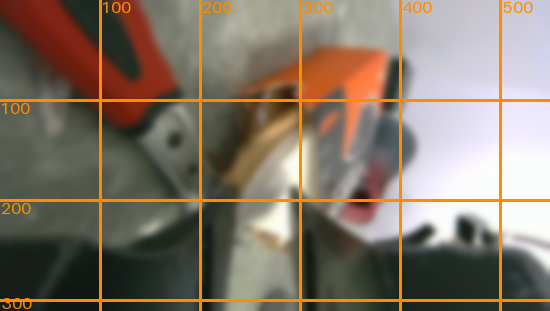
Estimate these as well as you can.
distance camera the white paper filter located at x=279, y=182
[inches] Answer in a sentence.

The white paper filter located at x=279, y=182 sits 5.7 inches from the camera.

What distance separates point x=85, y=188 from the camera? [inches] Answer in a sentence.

The depth of point x=85, y=188 is 4.2 inches.

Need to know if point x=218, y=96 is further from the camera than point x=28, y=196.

Yes

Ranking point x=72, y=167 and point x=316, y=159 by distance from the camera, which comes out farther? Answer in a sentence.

Comparing point x=72, y=167 with point x=316, y=159, the object at greater depth is point x=316, y=159.

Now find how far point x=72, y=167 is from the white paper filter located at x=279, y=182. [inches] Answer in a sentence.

The distance of the white paper filter located at x=279, y=182 from point x=72, y=167 is about 3.5 inches.

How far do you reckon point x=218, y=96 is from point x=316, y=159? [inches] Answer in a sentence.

The straight-line distance between point x=218, y=96 and point x=316, y=159 is 2.6 inches.

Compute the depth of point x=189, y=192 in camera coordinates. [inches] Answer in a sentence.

In this image, the depth of point x=189, y=192 is roughly 5.6 inches.

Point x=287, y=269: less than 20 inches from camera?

Yes

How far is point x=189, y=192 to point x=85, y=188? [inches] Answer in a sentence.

The real-world distance between point x=189, y=192 and point x=85, y=188 is approximately 1.8 inches.

